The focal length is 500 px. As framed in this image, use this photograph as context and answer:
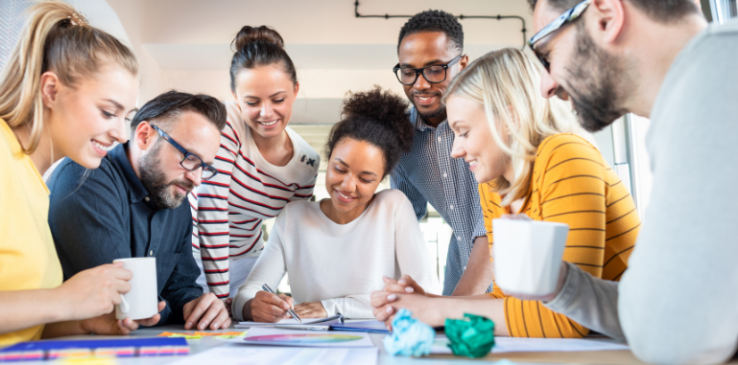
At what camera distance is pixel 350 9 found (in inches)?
159

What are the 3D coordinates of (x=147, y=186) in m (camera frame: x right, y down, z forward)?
(-0.64, 0.01, 1.43)

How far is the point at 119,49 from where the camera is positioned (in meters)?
1.16

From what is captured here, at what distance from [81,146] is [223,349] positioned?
2.03 feet

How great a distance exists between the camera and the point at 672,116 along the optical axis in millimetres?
612

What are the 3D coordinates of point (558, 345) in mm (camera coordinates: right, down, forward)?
(313, 271, 830)

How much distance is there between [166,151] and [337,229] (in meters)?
0.72

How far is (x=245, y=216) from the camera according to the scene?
6.79ft

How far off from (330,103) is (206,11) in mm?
1256

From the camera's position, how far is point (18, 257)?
2.92 feet

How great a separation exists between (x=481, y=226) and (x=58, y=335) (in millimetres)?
1343

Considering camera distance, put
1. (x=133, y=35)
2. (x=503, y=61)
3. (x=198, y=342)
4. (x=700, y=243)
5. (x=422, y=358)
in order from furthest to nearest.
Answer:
1. (x=133, y=35)
2. (x=503, y=61)
3. (x=198, y=342)
4. (x=422, y=358)
5. (x=700, y=243)

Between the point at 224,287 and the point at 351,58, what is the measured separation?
2.91 metres

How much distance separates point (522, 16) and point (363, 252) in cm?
303

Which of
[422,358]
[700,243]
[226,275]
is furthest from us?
[226,275]

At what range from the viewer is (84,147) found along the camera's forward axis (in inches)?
43.0

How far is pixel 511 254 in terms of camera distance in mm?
726

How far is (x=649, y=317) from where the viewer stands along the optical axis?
598 mm

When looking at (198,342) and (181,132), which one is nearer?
(198,342)

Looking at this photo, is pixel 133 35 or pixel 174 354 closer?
pixel 174 354

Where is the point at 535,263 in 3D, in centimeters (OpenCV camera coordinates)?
(24, 12, 71)

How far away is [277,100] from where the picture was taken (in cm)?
190

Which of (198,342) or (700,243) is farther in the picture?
(198,342)
